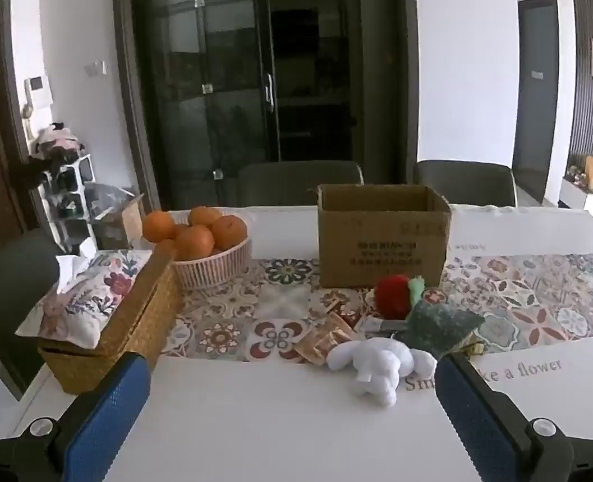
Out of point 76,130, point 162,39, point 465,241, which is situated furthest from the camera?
point 76,130

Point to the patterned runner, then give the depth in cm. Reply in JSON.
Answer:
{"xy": [549, 291], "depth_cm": 56.7}

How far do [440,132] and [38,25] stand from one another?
2.481 metres

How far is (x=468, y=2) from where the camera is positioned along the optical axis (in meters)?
1.285

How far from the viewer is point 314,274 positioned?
0.684 m

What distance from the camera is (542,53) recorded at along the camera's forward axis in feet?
7.886

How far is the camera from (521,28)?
8.775ft

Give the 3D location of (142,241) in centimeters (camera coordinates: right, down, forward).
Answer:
(-33.8, -0.1, 70.5)

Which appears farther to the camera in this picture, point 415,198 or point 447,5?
point 447,5

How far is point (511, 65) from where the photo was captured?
1409 millimetres

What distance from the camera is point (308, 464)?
0.335m

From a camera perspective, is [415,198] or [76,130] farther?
[76,130]

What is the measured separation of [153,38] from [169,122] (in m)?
0.516

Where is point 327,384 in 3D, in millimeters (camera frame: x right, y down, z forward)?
(43, 195, 441)

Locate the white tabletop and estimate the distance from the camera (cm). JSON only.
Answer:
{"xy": [274, 437], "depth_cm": 37.1}

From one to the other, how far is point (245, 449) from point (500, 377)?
14.51 inches

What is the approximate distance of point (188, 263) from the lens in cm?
60.4

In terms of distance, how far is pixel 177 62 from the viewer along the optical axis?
1641mm

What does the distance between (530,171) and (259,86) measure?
9.935 ft
